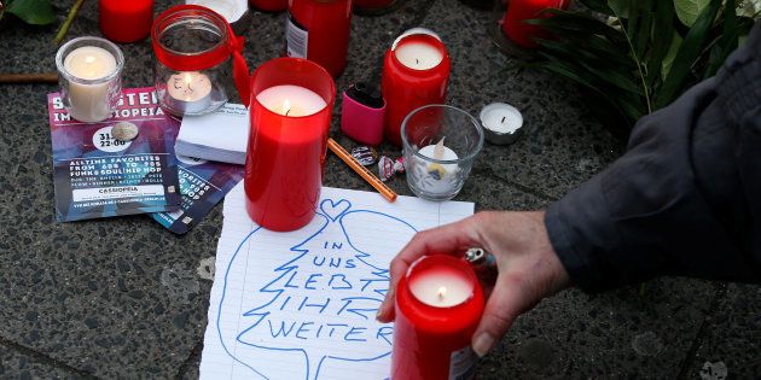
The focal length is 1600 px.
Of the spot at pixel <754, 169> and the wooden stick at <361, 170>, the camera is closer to the spot at pixel <754, 169>.
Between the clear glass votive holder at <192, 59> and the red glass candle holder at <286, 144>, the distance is 0.15 m.
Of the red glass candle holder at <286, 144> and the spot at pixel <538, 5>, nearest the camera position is the red glass candle holder at <286, 144>.
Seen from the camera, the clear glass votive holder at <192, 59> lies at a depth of 1.33 m.
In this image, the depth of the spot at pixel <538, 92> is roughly 1.45 m.
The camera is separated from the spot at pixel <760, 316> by 1.32 m.
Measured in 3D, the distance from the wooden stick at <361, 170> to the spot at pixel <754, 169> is 0.38 m.
